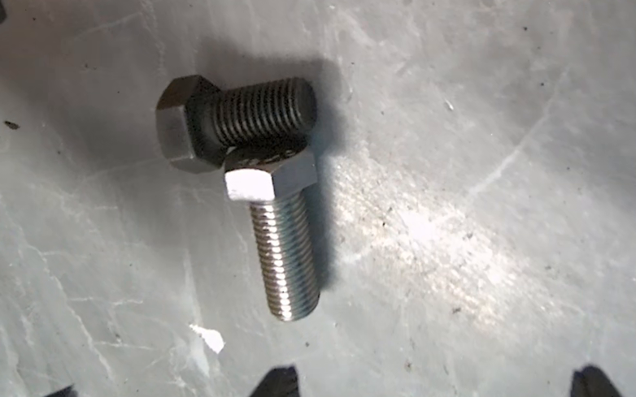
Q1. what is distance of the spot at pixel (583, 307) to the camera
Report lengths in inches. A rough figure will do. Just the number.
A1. 6

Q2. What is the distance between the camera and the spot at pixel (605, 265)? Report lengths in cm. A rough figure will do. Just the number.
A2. 14

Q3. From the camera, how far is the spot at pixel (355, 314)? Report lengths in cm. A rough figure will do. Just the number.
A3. 18

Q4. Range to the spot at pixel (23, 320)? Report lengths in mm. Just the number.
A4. 249

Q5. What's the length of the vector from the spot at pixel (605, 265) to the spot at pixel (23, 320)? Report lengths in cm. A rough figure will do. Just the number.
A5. 21

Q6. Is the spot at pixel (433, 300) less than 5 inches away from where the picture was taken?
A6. no

